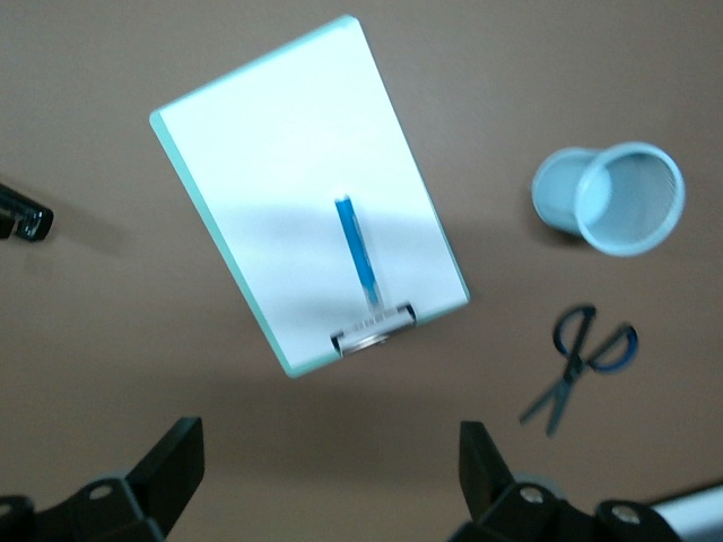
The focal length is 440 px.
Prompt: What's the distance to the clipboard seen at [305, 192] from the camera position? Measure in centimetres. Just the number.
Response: 44.4

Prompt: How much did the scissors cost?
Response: I can't tell the price of the scissors from the photo.

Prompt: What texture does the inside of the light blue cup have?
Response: A fine mesh texture

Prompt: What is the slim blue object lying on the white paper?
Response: It looks like a blue pen.

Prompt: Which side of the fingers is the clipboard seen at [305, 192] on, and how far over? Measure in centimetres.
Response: left: 4.6

